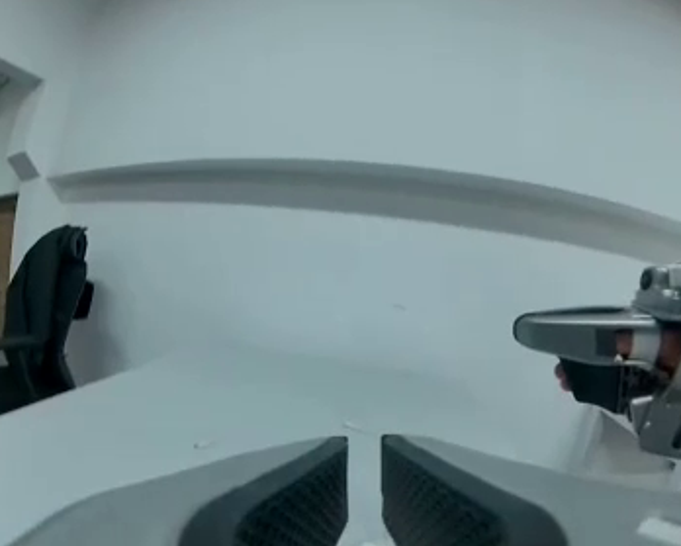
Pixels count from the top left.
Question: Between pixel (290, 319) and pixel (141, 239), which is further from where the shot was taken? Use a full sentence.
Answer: In terms of distance to the camera, between pixel (141, 239) and pixel (290, 319) the larger belongs to pixel (141, 239).

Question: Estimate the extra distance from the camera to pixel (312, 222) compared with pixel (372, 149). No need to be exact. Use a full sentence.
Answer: The depth of pixel (312, 222) exceeds that of pixel (372, 149) by 0.2 m.

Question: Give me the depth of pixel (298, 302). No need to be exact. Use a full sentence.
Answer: By my estimate, pixel (298, 302) is 1.3 m from the camera.

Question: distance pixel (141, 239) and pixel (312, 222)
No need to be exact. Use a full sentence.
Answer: Taking depth into account, pixel (141, 239) and pixel (312, 222) are 1.0 m apart.

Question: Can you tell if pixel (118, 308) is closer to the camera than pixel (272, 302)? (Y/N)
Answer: N

